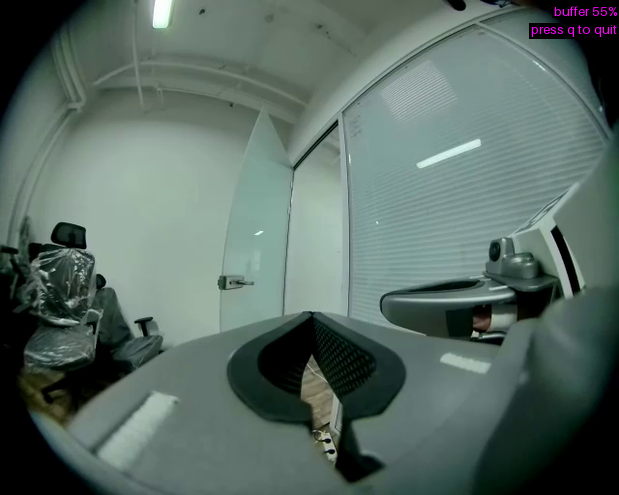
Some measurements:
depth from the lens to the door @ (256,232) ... 0.923 m.
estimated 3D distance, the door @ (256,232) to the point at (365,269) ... 0.694 m.
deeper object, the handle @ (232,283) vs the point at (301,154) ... The point at (301,154).
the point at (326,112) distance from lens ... 1.075 m.
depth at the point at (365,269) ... 0.647 m.
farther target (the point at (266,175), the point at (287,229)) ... The point at (287,229).
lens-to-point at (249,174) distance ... 0.797 m.
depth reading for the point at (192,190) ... 1.232 m.
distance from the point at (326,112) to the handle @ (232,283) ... 1.582 m.
